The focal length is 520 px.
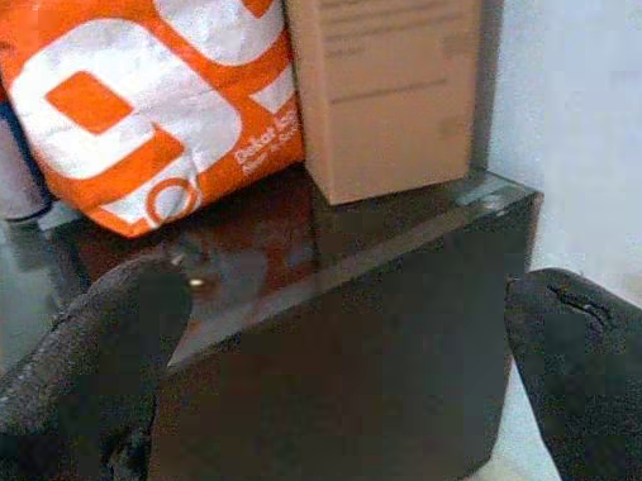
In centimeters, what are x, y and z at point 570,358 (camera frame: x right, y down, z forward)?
(3.8, 1.8, 7.9)

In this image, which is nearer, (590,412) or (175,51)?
(590,412)

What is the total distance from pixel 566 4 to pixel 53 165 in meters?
0.524

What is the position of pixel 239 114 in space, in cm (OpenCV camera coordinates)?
(-8.9, -13.6, 56.0)

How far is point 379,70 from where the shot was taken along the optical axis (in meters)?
0.510

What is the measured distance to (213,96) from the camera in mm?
533

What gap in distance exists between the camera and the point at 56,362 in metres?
0.063

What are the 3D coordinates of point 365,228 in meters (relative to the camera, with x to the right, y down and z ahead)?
(0.046, -0.011, 0.540)

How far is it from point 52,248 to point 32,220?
7.5 cm

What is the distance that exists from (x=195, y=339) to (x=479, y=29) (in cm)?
40.7

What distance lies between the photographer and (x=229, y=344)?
430mm

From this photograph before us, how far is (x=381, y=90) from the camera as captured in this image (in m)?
0.522

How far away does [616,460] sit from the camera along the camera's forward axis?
6.9 centimetres

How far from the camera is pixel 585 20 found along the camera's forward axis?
48.0cm

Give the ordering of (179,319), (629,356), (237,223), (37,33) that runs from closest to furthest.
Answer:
(629,356)
(179,319)
(37,33)
(237,223)

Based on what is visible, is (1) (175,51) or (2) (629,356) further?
(1) (175,51)

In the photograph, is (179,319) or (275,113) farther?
(275,113)

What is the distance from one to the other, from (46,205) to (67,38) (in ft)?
0.821

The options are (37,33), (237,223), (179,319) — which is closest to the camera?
(179,319)

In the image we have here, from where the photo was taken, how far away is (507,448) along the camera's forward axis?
2.708ft

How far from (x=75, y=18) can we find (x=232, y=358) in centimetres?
33.3

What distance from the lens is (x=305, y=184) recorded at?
2.058 feet
